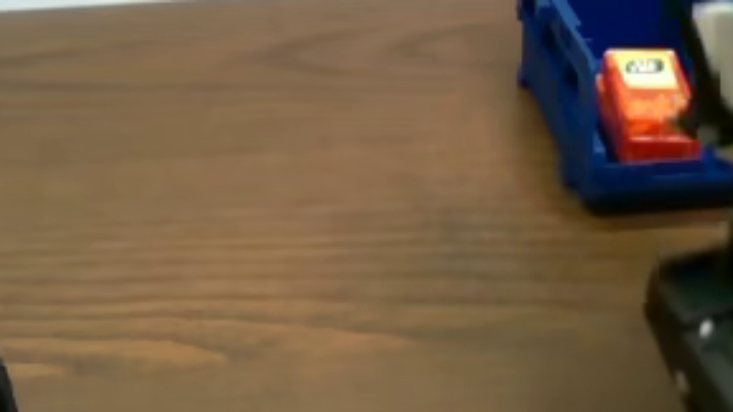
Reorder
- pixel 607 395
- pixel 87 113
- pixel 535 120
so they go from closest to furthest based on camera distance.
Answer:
pixel 607 395, pixel 535 120, pixel 87 113

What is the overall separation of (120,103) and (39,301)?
6.50 inches

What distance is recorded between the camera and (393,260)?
0.38m

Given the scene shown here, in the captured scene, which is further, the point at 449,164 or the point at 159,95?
the point at 159,95

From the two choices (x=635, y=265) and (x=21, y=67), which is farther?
(x=21, y=67)

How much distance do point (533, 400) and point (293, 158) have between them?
191 mm

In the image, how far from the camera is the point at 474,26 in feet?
1.82

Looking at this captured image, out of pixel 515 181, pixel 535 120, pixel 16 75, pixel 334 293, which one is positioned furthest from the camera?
pixel 16 75

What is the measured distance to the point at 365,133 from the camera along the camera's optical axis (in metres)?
0.46

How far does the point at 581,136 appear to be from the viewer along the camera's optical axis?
1.232 ft

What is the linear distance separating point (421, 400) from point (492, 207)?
0.392 ft

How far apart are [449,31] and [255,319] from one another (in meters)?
0.28

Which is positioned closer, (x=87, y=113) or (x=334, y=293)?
(x=334, y=293)

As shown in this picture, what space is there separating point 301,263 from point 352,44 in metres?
0.21

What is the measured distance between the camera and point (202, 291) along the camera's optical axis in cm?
36.6

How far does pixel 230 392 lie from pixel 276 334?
32mm

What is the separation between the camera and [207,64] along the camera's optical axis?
20.88 inches

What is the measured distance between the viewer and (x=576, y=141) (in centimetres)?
38.1

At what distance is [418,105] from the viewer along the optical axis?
18.87 inches

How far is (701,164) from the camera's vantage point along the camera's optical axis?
1.203 feet

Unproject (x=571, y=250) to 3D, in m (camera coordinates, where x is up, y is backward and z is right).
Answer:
(-0.020, -0.373, 0.093)

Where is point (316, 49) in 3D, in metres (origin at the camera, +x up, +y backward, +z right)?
(0.104, -0.539, -0.032)

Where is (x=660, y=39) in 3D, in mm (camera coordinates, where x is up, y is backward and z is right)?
(101, -485, 178)
